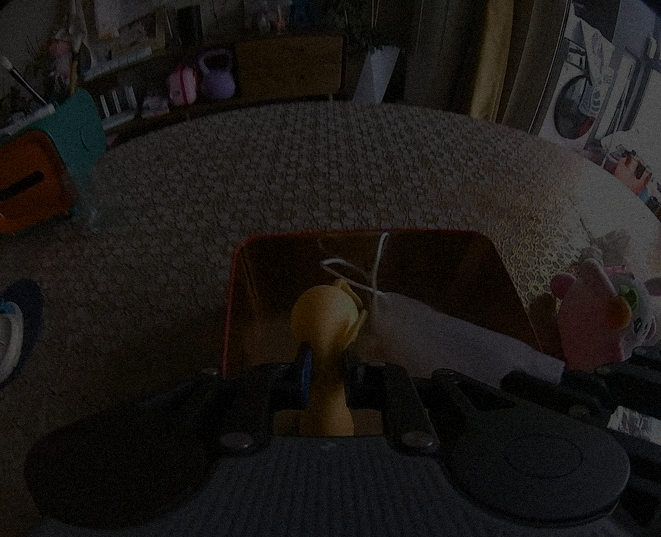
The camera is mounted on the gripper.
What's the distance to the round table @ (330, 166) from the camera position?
0.35 m

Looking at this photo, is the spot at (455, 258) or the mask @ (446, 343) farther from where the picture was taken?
the spot at (455, 258)

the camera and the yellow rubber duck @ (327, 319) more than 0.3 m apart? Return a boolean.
false

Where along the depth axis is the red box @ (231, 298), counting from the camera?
0.17 m

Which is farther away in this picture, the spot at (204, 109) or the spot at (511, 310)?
the spot at (204, 109)

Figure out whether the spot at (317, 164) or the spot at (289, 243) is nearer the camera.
the spot at (289, 243)

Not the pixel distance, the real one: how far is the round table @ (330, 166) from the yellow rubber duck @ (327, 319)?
0.26 m

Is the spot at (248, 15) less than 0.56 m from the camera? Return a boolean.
false

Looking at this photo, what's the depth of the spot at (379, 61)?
1.24 m

